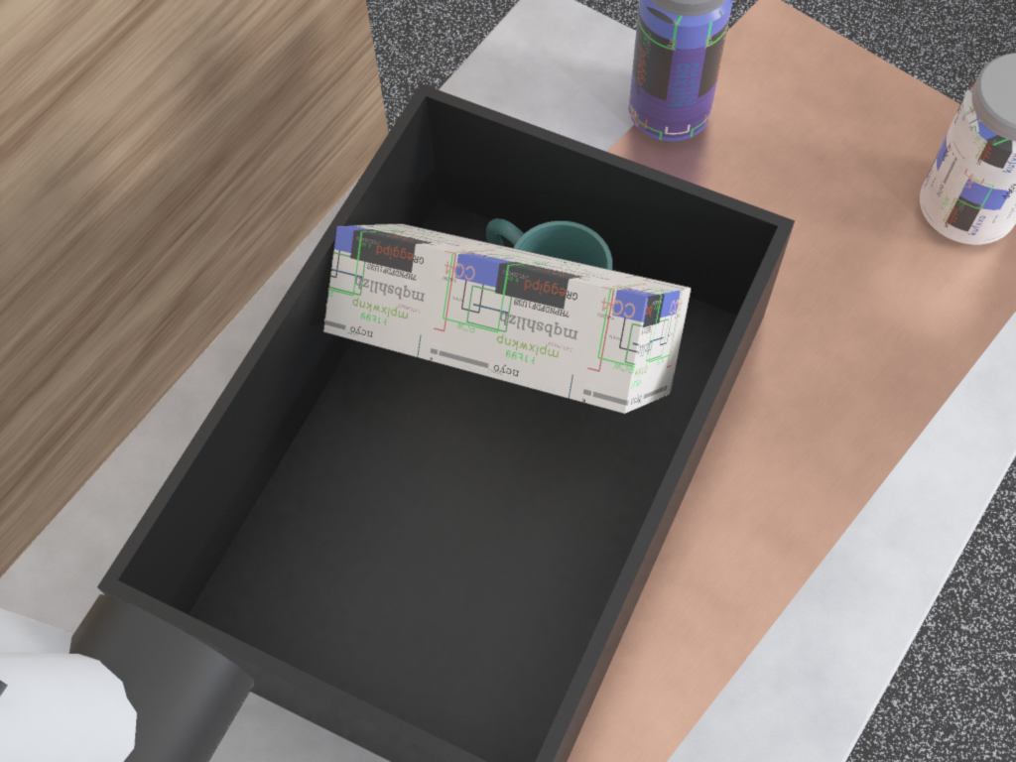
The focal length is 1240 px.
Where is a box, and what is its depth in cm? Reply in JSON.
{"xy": [507, 314], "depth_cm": 71.9}
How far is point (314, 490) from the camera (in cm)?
81.9
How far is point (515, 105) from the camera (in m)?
0.964
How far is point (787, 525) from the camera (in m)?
0.804
